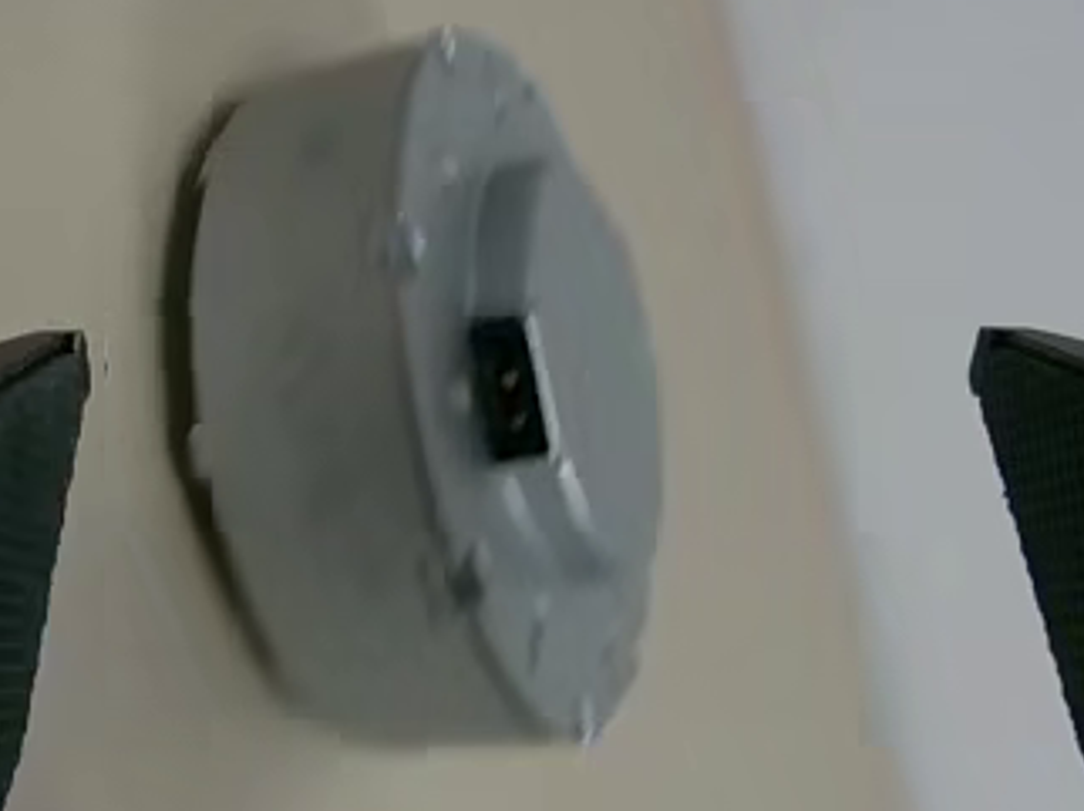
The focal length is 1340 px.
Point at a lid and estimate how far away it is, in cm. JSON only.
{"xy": [429, 432], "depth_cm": 14.1}
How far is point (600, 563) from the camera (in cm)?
16.0
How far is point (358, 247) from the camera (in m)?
0.148
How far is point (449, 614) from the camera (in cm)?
14.4
